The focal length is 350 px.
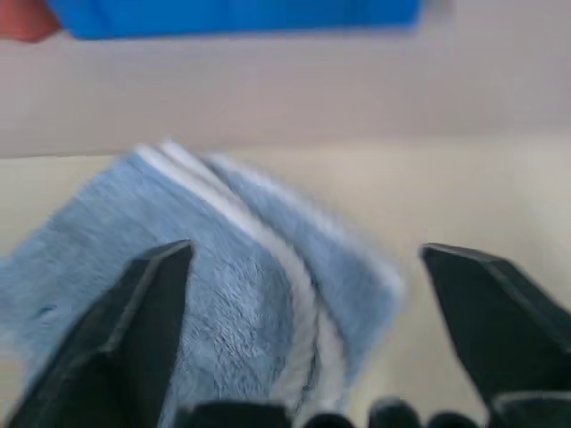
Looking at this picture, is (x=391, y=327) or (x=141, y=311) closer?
(x=141, y=311)

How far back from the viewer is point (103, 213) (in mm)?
181

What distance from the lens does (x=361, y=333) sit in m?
0.130

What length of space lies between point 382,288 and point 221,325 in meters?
0.064

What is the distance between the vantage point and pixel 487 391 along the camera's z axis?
7.6 cm

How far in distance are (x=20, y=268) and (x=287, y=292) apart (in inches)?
5.02

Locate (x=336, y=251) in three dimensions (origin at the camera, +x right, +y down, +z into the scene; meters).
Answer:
(0.024, 0.016, 0.153)

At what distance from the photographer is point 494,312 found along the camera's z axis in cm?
7.3

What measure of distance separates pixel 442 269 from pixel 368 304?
0.161 ft

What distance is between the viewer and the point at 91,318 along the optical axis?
0.203ft

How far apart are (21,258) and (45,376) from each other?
0.473 feet

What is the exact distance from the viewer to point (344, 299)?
0.139 meters

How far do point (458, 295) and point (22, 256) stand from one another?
188 millimetres

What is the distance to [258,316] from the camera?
0.138 meters

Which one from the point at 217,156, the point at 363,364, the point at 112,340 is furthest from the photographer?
the point at 217,156

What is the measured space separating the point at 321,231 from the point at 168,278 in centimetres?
9.1

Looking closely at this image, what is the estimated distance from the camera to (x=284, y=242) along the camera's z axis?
0.515ft

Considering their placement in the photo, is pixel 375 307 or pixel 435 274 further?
pixel 375 307

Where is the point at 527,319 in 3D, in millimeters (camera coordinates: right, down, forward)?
(45, 20, 64)

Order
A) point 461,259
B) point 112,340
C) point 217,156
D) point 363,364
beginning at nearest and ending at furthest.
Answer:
point 112,340, point 461,259, point 363,364, point 217,156

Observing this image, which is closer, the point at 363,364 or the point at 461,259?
the point at 461,259

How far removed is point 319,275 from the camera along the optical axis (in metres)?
0.147

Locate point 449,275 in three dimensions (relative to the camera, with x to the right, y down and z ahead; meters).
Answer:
(0.043, 0.016, 0.089)
